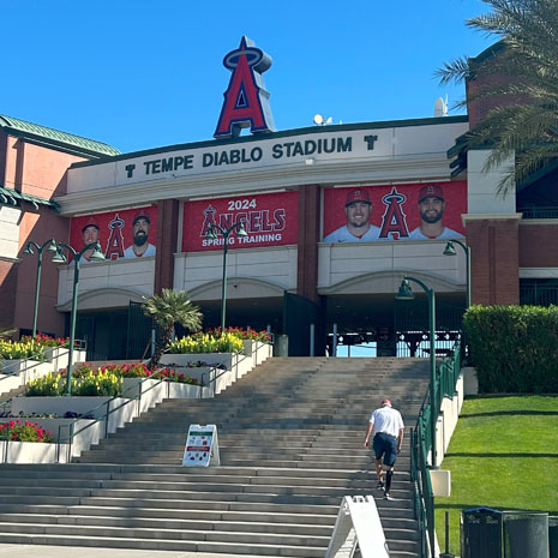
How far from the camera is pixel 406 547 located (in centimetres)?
1476

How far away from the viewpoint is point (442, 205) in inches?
1577

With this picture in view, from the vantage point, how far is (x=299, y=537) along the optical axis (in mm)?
15555

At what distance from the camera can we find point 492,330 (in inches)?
1205

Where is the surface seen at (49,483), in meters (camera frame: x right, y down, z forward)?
(-4.88, 4.34, 19.76)

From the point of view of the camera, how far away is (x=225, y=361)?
31.0 metres

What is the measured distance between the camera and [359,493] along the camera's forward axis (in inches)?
678

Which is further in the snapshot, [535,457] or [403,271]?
[403,271]

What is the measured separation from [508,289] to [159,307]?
12989mm

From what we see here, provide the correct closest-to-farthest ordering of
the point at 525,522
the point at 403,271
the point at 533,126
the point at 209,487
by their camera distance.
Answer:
the point at 525,522, the point at 209,487, the point at 533,126, the point at 403,271

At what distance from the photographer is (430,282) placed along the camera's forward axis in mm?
38820

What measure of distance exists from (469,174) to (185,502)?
22.2 metres

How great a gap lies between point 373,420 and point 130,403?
35.9ft

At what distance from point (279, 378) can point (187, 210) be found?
17.1m

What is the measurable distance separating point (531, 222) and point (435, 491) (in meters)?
22.5

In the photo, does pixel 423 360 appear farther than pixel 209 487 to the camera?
Yes

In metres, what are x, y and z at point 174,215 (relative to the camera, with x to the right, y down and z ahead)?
(-5.03, -3.06, 44.92)

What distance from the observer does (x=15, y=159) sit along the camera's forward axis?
47.6 metres

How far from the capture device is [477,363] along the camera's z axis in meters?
30.7

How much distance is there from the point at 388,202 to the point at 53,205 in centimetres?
1799

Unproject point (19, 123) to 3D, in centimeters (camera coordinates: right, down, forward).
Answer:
(-1367, -823, 4919)

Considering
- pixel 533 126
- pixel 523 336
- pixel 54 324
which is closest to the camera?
pixel 533 126
